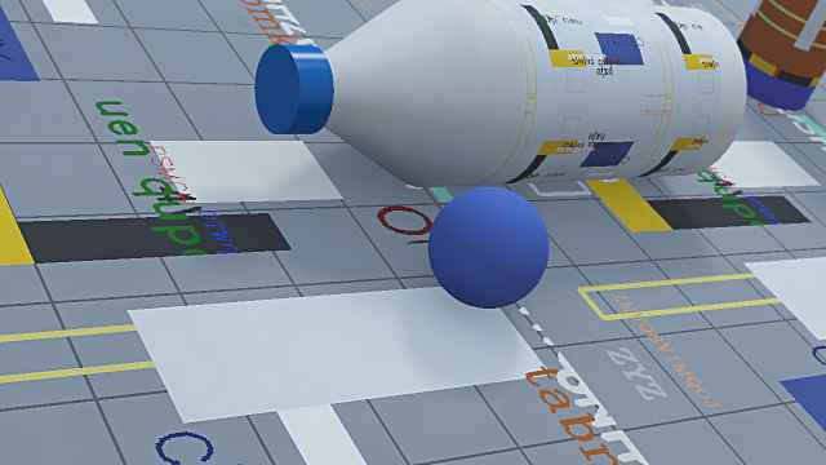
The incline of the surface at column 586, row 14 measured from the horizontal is 2°.
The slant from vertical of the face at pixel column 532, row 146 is 2°.
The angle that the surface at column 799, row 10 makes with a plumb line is 0°.
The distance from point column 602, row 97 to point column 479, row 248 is 3.8 inches.
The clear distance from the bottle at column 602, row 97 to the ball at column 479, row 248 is 0.7 inches.
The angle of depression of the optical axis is 32°.
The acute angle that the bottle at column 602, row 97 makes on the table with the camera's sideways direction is 31°.
